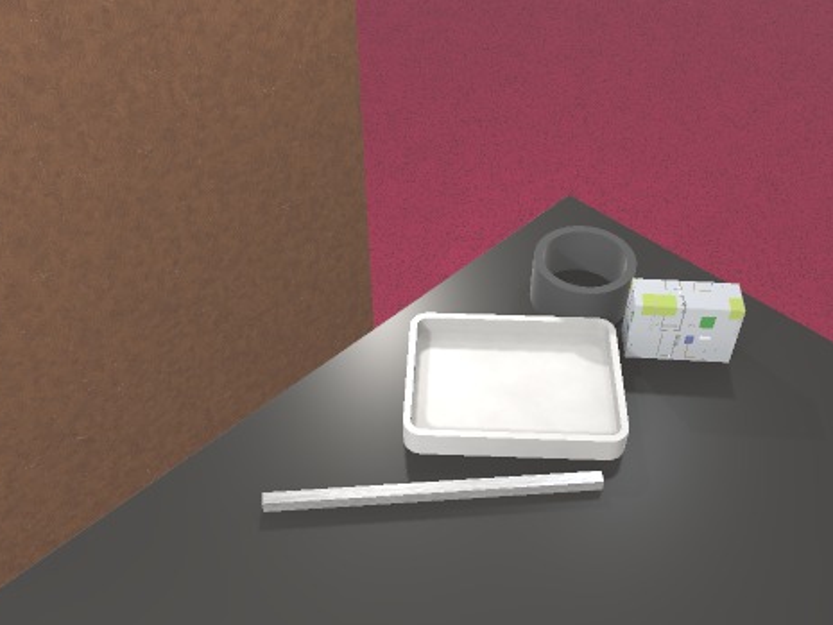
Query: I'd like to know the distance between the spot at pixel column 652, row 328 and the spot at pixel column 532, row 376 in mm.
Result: 111 mm
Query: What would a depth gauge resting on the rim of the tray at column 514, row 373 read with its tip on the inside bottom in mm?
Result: 18 mm
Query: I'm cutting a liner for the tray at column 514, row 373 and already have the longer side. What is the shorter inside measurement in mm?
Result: 125 mm
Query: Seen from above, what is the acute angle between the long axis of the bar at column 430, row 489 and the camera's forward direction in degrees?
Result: 86°
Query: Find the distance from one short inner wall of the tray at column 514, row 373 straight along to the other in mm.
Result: 168 mm
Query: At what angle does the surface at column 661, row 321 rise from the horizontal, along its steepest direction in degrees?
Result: 90°
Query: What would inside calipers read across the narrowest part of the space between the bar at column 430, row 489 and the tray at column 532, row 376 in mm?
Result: 18 mm
